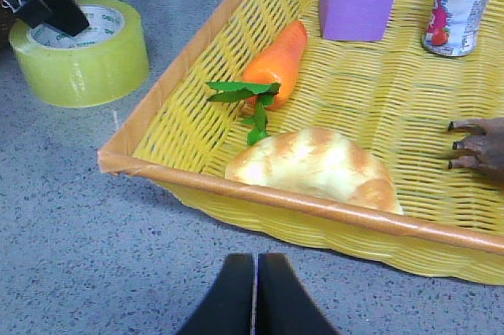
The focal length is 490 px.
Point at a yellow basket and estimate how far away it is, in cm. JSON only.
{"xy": [391, 94], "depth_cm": 42.2}
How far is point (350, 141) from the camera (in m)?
0.323
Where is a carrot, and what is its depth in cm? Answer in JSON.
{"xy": [276, 64], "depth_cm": 38.2}
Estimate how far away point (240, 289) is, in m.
0.093
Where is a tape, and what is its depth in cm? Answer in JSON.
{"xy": [93, 67], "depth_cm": 40.0}
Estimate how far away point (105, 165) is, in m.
0.261
